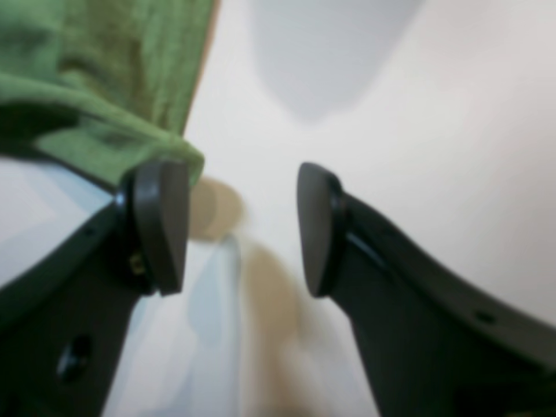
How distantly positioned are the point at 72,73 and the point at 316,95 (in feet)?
0.388

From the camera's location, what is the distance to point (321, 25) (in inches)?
6.77

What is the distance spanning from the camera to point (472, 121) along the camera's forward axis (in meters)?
0.202

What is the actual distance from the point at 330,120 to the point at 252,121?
0.043 meters

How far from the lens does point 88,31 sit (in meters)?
0.134

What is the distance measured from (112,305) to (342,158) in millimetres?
135

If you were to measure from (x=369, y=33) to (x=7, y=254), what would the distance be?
8.35 inches

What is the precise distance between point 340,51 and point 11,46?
0.518 feet

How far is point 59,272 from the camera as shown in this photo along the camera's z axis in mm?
60

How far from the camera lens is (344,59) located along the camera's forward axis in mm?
176

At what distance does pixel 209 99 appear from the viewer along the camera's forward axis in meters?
0.154

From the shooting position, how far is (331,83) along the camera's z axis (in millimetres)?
174

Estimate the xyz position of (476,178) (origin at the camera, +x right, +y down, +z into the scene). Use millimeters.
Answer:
(117, -18, 202)

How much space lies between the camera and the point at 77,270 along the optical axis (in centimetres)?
6.2

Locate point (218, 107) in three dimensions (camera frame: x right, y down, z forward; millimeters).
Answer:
(-30, -50, 156)

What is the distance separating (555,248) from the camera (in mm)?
222

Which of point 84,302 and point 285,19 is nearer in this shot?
point 84,302

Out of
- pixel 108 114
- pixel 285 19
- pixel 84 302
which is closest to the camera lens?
pixel 84 302

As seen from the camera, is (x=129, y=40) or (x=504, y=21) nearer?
(x=129, y=40)

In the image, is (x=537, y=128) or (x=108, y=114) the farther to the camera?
(x=537, y=128)

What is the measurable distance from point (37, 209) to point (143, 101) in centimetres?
6.9

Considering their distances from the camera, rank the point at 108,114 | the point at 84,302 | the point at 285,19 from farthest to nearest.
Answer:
the point at 285,19, the point at 108,114, the point at 84,302

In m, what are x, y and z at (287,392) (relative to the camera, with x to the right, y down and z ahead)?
(0.004, 0.095, 0.165)
